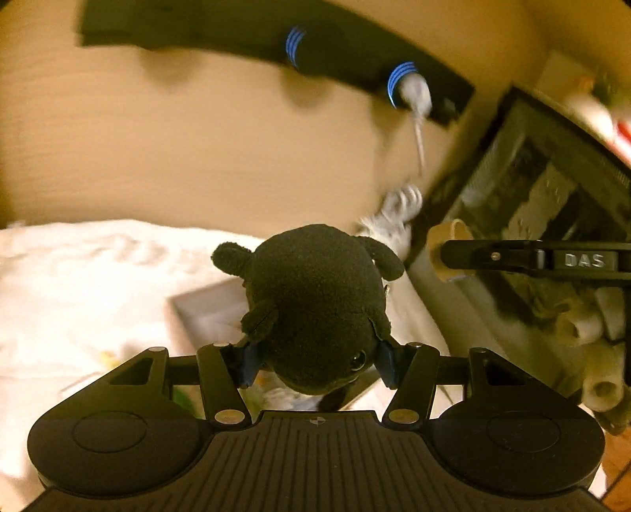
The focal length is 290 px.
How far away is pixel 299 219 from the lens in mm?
385

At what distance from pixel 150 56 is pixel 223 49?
64mm

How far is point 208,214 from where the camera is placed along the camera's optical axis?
321 mm

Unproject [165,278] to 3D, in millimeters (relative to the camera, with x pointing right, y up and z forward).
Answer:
(-181, -23, 316)

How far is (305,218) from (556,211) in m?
0.348

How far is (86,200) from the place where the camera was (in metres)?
0.233

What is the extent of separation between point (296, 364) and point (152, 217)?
26.6 cm

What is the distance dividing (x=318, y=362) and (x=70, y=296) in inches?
11.92

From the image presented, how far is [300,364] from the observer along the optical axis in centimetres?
11.3

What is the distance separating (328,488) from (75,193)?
0.331 metres

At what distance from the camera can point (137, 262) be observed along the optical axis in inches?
11.38

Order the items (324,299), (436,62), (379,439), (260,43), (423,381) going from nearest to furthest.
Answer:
1. (379,439)
2. (423,381)
3. (324,299)
4. (260,43)
5. (436,62)

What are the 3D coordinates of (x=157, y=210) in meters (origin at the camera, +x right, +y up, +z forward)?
(-0.177, 0.055, 0.286)

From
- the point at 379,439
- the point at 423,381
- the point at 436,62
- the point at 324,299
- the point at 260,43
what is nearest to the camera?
the point at 379,439

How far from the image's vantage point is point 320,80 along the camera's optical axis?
251 mm

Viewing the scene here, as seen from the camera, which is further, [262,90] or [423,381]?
[262,90]

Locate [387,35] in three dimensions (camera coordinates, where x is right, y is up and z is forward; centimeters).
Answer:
(7.0, 22.5, 22.1)

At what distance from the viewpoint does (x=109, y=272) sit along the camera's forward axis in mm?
266

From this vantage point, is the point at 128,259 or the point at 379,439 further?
the point at 128,259

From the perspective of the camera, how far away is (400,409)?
63 mm

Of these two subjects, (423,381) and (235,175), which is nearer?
(423,381)

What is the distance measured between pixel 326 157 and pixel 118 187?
23.7cm

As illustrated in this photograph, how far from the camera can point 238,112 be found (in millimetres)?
246
